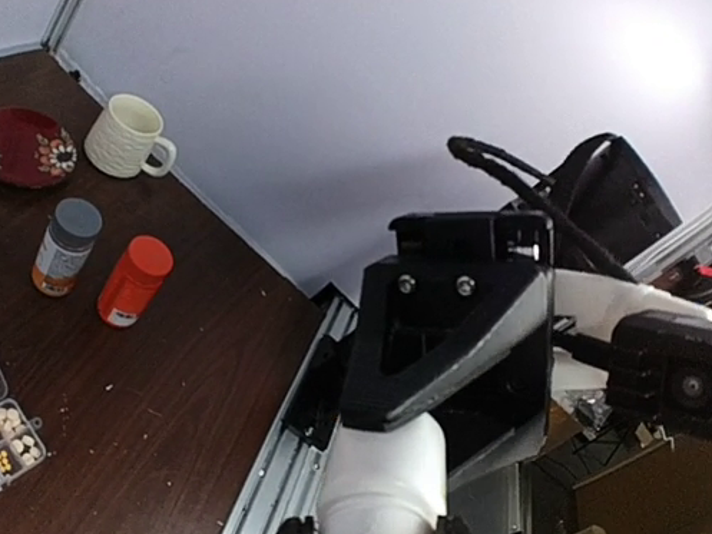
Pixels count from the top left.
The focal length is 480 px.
In this picture, how far from the camera is the spot at [310, 189]? Reply in plain English.

Measured from the camera, the spot at [310, 189] is 773mm away.

Does the spot at [217, 467] lie farther from the camera than the spot at [364, 221]? Answer yes or no.

No.

What's the distance from my viewpoint to the spot at [387, 12]? Reply in plain English.

Seen from the camera, the spot at [387, 12] lies at a depth of 623mm.

how far away is the spot at [108, 195] from the camera in this shot
Reply in plain English.

In camera coordinates, the spot at [108, 195] has a depth of 612mm.

In this picture, how far from the camera is the spot at [6, 437]? Reply in plain English.

The range from the camera to the spot at [6, 437] is 336mm.

